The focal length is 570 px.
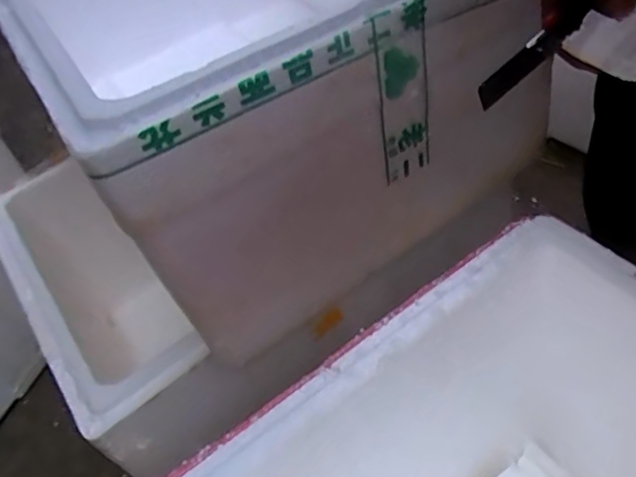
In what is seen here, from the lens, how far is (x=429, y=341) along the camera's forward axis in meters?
0.372

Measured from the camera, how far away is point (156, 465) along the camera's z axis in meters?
0.629

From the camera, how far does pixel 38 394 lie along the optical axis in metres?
0.979

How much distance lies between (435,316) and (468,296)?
2.8 cm

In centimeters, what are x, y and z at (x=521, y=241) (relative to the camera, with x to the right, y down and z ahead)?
(14.6, 0.2, 39.1)

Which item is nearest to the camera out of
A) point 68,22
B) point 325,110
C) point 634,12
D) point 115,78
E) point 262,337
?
point 634,12

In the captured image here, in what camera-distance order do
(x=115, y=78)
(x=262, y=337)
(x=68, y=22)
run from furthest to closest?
(x=115, y=78), (x=68, y=22), (x=262, y=337)

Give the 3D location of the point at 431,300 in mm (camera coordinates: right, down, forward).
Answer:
(78, 41, 382)

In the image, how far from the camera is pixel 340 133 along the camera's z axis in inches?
17.63

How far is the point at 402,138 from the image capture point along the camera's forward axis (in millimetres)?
489

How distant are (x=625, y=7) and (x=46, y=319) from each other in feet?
2.143

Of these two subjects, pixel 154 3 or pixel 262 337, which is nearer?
pixel 262 337

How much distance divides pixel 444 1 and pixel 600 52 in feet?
0.425

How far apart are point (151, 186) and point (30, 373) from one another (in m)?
0.718

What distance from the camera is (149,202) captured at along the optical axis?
0.396 metres

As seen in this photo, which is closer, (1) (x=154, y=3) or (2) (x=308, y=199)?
(2) (x=308, y=199)

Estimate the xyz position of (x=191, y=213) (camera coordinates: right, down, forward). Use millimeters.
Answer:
(-86, -19, 416)

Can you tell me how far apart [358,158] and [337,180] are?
0.026 meters

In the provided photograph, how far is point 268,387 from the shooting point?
0.688 meters

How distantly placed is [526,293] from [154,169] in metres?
0.272

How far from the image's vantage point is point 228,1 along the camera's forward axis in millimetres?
964

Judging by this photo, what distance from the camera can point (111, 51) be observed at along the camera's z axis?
0.817 metres

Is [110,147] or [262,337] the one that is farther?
[262,337]
